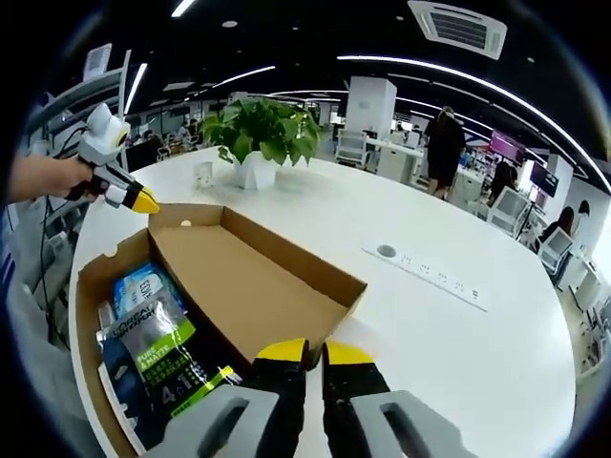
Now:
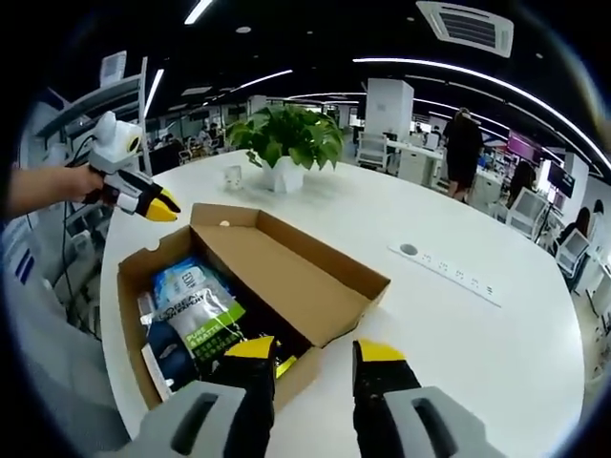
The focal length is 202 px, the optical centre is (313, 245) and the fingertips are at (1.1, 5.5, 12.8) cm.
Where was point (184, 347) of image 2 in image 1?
[135, 369]
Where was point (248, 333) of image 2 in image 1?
[198, 355]
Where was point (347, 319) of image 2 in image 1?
[318, 331]
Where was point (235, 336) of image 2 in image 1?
[184, 358]
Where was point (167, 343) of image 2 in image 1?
[120, 363]
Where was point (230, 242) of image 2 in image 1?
[189, 246]
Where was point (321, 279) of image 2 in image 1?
[289, 284]
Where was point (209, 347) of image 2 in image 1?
[159, 371]
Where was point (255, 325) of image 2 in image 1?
[205, 346]
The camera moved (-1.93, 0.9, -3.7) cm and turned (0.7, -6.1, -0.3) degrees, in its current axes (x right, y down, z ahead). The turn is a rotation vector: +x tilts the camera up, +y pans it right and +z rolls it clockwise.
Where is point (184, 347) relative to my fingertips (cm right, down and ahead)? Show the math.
Same point in image 1: (135, 369)
Lens distortion: too large to triangulate
Depth ≈ 14.9 cm
Right of the camera ≈ -12.6 cm
Down from the camera ≈ 10.0 cm
From the fingertips = (right, down, depth) - fingertips = (-12.6, 10.0, 14.9) - (1.1, 5.5, 12.8) = (-13.7, 4.5, 2.1) cm
Would closing now pinch that exact spot? no
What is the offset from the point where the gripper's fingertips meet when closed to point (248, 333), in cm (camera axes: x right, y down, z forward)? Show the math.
Same point in image 1: (198, 355)
Lens distortion: too large to triangulate
Depth ≈ 17.7 cm
Right of the camera ≈ -6.3 cm
Down from the camera ≈ 8.6 cm
From the fingertips = (right, down, depth) - fingertips = (-6.3, 8.6, 17.7) - (1.1, 5.5, 12.8) = (-7.4, 3.1, 4.9) cm
Would closing now pinch that exact spot? no
